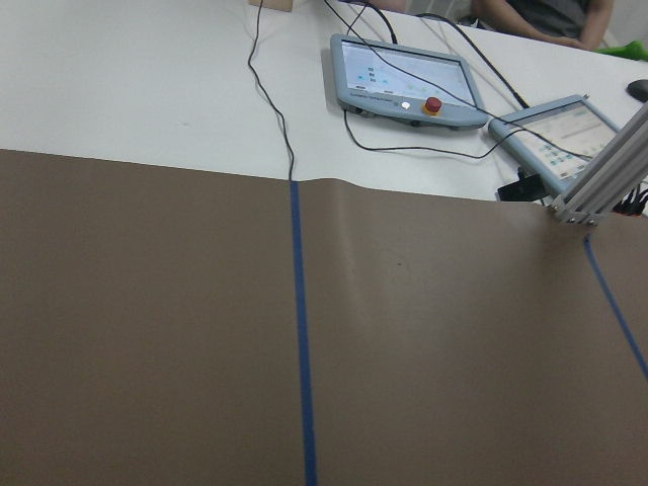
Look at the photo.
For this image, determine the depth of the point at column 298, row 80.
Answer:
887 millimetres
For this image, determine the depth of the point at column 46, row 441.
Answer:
368 millimetres
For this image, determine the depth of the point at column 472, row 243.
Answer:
593 millimetres
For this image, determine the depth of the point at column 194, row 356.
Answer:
433 millimetres
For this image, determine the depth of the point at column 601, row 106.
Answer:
1086 millimetres
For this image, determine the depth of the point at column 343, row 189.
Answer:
595 millimetres
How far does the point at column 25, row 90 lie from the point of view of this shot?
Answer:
717 millimetres
